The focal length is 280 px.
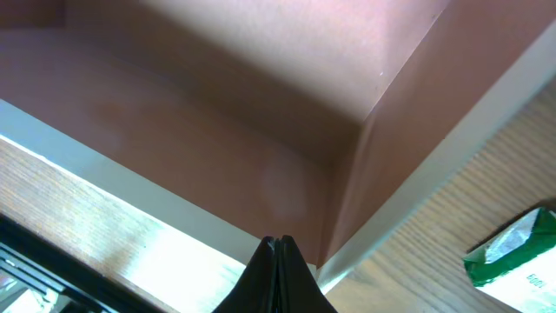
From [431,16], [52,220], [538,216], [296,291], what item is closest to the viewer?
[296,291]

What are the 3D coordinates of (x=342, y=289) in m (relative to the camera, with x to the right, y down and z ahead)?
(0.055, 0.108, 0.227)

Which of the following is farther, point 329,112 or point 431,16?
point 329,112

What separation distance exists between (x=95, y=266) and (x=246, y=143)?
0.250 meters

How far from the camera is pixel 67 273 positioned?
295 mm

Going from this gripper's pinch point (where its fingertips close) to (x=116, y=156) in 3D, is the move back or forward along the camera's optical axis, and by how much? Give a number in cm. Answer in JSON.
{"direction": "forward", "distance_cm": 2.7}

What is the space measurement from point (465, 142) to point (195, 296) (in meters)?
0.285

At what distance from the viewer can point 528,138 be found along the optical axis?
14.5 centimetres

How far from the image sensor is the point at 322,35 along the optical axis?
0.471 feet

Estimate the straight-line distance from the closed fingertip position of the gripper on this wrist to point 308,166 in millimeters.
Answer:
82

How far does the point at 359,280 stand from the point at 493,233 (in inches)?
3.79

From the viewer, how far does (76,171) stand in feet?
0.367

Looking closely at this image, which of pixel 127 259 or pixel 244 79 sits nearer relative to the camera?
pixel 244 79

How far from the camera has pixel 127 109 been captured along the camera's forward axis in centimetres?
14.7

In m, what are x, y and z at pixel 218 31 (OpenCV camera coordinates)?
(-0.031, -0.068, 0.155)

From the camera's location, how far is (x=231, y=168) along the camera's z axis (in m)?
0.146

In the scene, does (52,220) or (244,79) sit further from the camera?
(52,220)

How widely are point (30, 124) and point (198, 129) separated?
7.2 centimetres

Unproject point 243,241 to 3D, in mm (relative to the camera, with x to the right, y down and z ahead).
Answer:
(-13, 36, 117)

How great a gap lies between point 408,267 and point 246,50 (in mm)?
183

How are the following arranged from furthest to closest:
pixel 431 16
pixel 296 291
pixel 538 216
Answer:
1. pixel 538 216
2. pixel 431 16
3. pixel 296 291

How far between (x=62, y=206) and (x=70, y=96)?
17.5 centimetres

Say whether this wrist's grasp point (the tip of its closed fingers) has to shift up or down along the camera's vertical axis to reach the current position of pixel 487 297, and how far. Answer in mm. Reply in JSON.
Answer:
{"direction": "down", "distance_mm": 66}

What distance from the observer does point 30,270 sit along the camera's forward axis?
0.988 feet

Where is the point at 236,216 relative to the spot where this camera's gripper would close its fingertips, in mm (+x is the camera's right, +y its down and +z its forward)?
(-17, -8, 30)

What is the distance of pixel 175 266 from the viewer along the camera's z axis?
263 millimetres

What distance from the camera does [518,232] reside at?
15.6 cm
